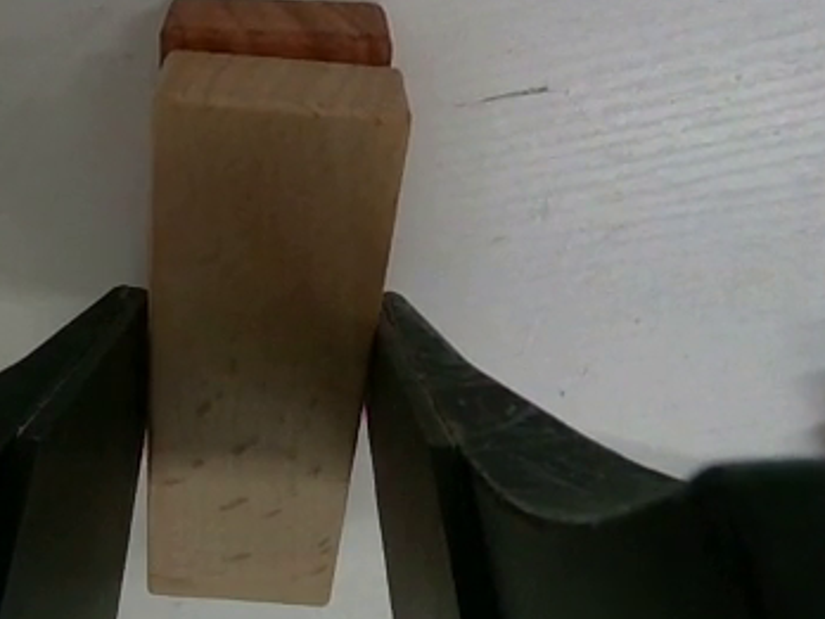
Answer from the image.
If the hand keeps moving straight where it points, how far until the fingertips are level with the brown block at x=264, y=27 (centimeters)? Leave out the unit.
1.3
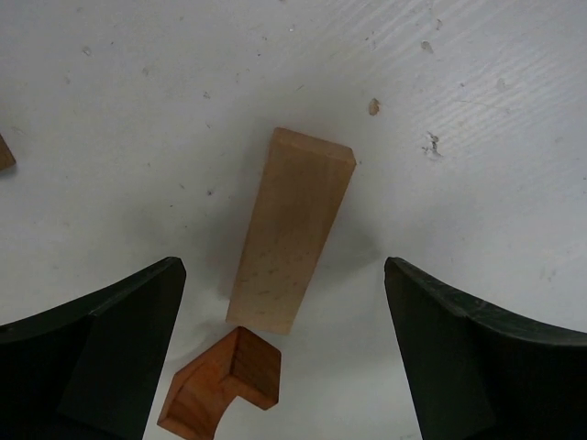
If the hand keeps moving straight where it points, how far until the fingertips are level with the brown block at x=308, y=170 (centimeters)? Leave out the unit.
0.9
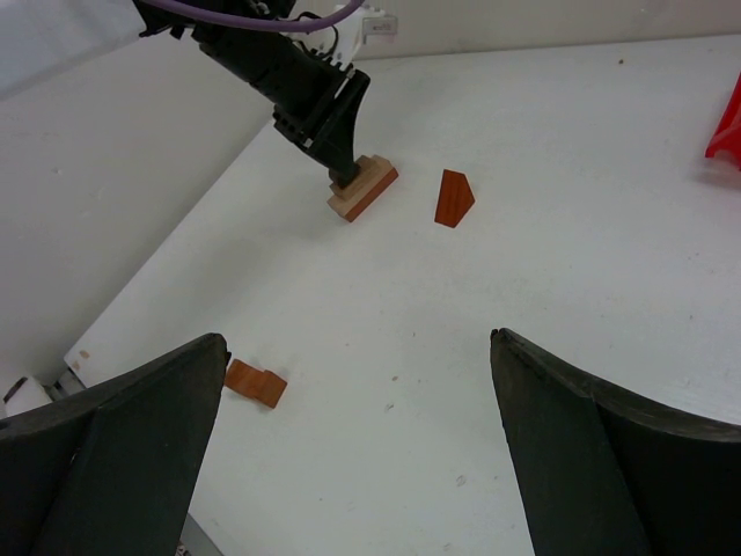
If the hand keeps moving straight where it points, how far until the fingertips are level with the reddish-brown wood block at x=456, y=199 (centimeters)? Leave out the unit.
29.8
